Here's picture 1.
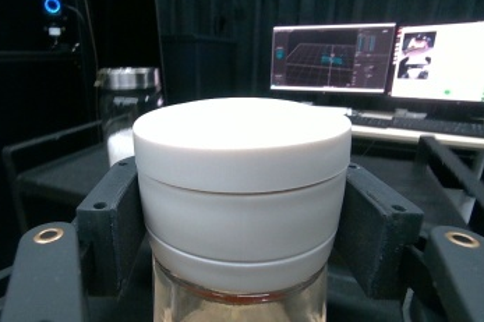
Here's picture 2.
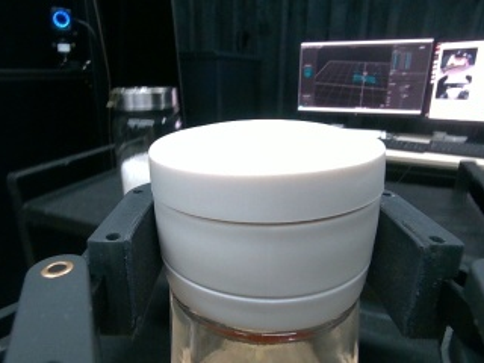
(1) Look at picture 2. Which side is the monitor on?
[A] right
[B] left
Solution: [A] right
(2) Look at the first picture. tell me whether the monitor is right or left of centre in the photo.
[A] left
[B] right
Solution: [B] right
